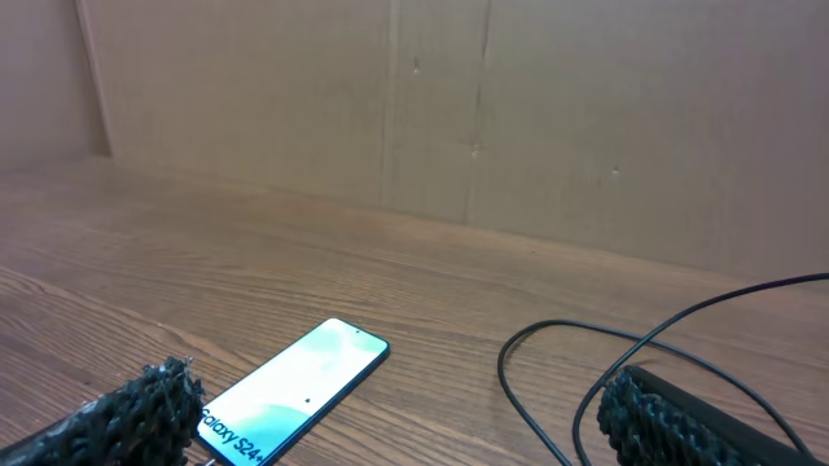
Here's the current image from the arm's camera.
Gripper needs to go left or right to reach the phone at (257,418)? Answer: Left.
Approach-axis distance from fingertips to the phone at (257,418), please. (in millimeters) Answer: Looks like 146 mm.
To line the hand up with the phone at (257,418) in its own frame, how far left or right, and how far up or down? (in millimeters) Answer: Move 112 mm to the left and 178 mm down.
